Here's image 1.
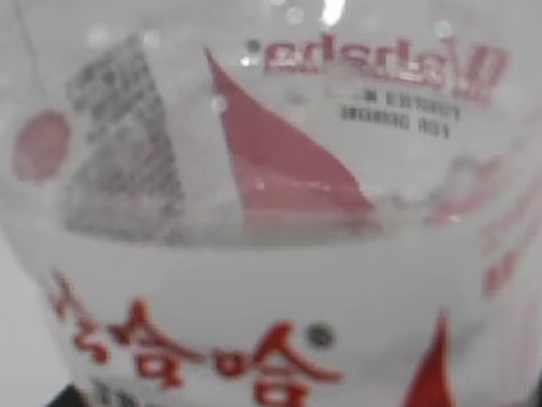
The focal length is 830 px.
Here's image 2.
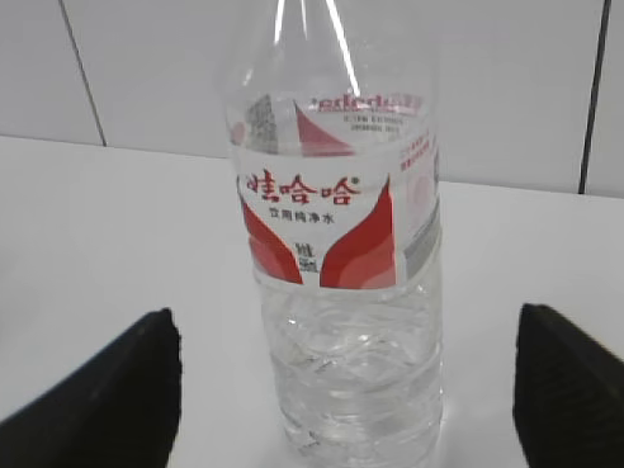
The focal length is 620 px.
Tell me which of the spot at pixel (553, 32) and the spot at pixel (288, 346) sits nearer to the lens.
The spot at pixel (288, 346)

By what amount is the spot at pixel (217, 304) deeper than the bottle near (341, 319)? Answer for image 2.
177 mm

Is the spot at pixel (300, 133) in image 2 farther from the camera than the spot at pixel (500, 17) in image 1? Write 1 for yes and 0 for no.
0

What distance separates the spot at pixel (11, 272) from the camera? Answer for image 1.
358 mm

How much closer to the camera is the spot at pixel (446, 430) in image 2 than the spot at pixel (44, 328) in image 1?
44 mm

